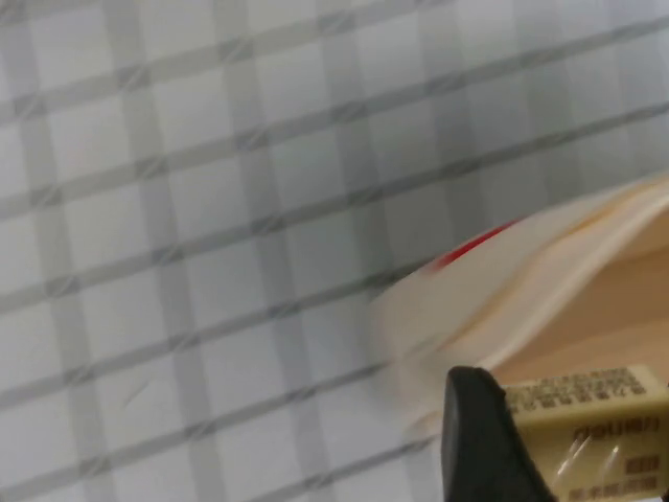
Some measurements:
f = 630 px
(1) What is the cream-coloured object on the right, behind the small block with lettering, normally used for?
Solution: It is normally used for holding small items.
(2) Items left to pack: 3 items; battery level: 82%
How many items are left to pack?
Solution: 3 items
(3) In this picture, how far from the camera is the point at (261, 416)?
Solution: Estimated at 305 millimeters.
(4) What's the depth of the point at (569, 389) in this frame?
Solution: It's about 115 millimeters away.
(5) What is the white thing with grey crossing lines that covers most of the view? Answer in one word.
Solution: Cloth
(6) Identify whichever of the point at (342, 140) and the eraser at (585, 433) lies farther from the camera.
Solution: The more distant is the point at (342, 140).
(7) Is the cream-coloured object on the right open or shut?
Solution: It is open, with its inside showing.
